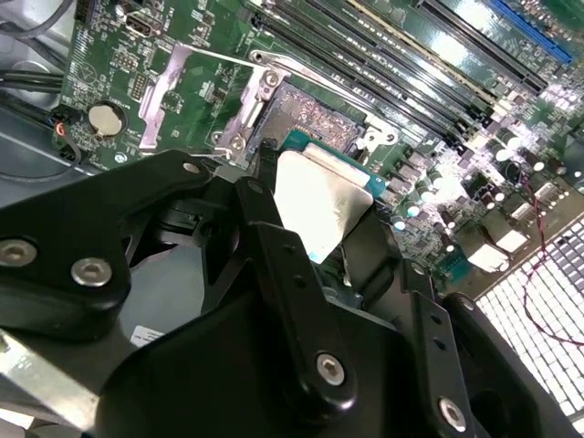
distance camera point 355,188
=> Roughly 14.4 cm from the viewpoint.
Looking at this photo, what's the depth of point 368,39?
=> Close to 19.4 cm.
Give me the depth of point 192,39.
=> The camera is 20.0 cm from point 192,39.
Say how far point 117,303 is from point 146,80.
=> Roughly 18.9 cm in a straight line.
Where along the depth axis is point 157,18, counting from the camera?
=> 19.4 cm or so.
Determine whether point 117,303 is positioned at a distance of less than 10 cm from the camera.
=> yes
